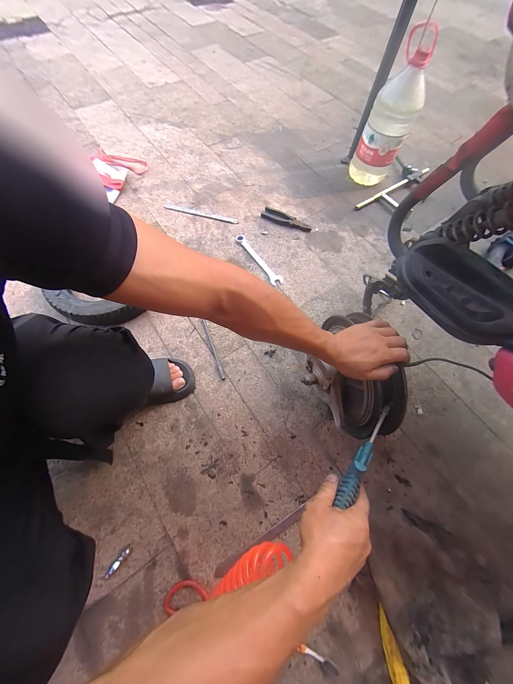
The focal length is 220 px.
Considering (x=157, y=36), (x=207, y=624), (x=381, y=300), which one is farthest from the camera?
(x=157, y=36)

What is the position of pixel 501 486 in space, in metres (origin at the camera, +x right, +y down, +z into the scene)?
(0.581, 0.345, 0.524)

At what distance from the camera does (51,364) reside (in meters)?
0.236

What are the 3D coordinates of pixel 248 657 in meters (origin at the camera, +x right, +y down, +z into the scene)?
(-0.007, 0.253, 0.175)

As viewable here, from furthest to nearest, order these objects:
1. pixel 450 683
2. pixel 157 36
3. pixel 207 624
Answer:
pixel 157 36, pixel 450 683, pixel 207 624

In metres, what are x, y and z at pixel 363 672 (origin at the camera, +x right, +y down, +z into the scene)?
(0.199, 0.622, 0.412)

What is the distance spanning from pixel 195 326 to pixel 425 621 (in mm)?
797

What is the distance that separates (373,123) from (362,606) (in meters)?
1.384

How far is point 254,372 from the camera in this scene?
626 mm

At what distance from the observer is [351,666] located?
414 mm

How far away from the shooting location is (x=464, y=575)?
0.458 metres

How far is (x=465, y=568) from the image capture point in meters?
0.463

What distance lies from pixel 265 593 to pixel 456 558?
540 mm

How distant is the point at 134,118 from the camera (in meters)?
0.997

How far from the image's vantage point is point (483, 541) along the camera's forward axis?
480 millimetres

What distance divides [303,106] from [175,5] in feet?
4.008

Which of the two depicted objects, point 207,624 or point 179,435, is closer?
point 207,624

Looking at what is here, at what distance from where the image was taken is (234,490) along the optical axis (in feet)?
1.707

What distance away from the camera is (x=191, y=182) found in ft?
2.916

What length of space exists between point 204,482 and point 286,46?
7.760 feet

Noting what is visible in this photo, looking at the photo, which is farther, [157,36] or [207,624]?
[157,36]

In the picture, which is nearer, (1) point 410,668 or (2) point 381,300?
(1) point 410,668

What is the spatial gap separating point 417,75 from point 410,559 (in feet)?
4.258
